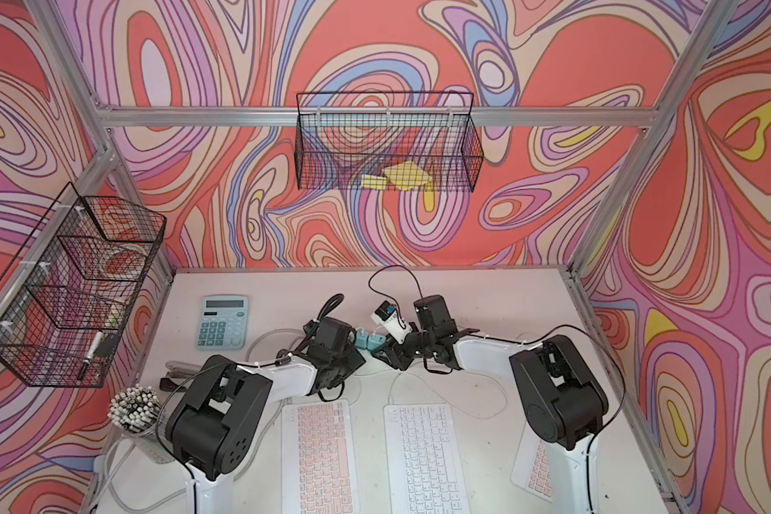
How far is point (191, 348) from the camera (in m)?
1.06
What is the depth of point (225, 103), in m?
0.91
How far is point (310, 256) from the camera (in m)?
1.24
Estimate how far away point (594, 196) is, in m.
1.10
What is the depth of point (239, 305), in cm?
111.8
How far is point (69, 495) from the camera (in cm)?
83.9
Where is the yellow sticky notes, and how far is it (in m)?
(408, 174), 0.926 m
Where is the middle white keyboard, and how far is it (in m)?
(426, 474), 0.864 m
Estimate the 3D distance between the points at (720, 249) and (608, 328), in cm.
38.7
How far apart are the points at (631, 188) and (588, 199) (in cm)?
9.4
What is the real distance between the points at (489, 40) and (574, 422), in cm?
72.6
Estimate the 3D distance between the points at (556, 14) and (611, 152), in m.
0.35
